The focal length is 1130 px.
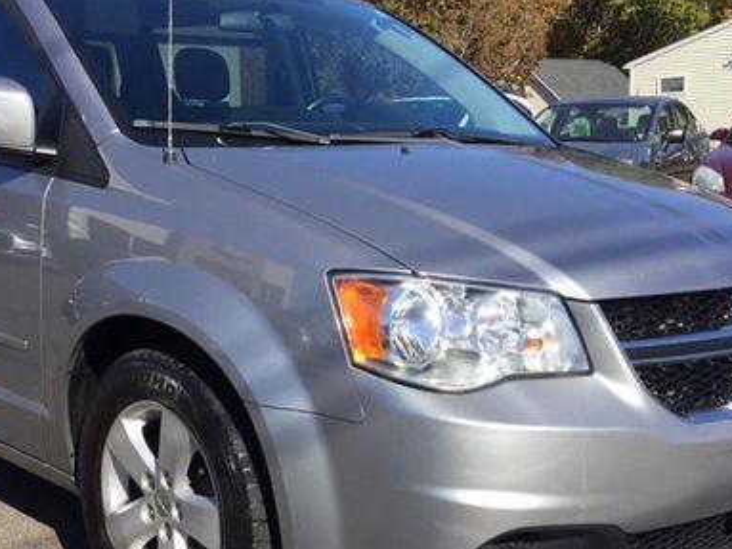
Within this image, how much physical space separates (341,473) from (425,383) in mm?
273

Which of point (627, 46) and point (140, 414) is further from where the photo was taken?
point (627, 46)

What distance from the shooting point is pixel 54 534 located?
3773mm

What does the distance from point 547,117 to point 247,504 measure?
11.4 m

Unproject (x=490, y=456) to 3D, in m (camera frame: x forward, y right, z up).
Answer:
(2.36, 0.26, -0.38)

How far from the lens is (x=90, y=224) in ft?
9.84

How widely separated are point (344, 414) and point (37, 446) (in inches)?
51.2

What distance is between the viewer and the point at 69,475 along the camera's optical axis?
324 cm

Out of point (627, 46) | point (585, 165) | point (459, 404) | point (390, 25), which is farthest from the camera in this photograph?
point (627, 46)

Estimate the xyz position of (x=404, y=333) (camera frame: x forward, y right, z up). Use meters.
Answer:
(2.43, 0.08, -0.13)

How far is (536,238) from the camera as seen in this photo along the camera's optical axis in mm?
2669

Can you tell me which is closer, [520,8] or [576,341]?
[576,341]

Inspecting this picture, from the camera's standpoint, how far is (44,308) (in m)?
3.12

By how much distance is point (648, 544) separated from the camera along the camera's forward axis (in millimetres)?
2619

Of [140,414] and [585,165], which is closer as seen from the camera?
[140,414]

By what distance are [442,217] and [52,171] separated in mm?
1162

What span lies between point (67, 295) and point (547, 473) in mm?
1397

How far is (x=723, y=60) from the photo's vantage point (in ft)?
115

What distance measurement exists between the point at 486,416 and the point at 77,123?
1.48 m

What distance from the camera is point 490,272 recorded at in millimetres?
2511

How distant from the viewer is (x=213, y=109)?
132 inches

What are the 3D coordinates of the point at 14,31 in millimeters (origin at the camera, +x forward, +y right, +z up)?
(3461, -1080, 746)

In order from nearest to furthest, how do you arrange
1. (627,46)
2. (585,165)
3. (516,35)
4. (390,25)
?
(585,165)
(390,25)
(516,35)
(627,46)
